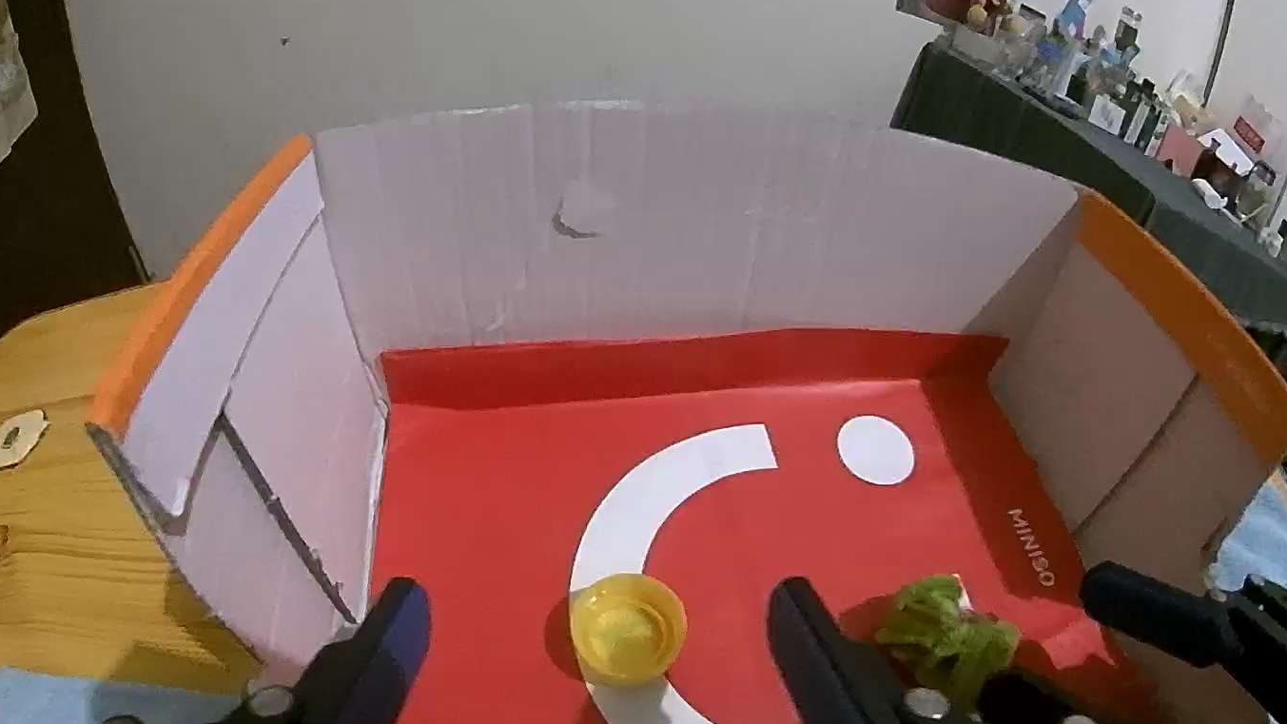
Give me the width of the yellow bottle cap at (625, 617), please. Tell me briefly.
About 3 centimeters.
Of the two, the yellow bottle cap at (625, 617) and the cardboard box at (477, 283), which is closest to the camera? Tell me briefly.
It's the yellow bottle cap.
